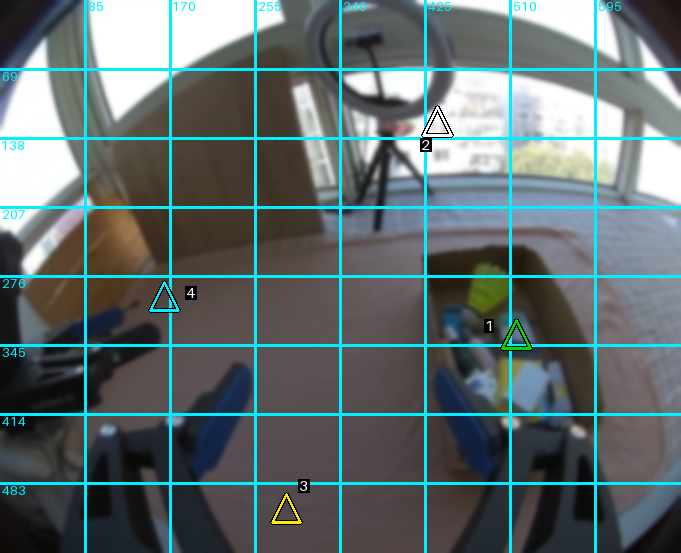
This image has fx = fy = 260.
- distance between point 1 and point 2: 510 mm
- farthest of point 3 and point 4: point 4
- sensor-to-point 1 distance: 250 mm
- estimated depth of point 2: 488 mm
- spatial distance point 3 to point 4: 538 mm
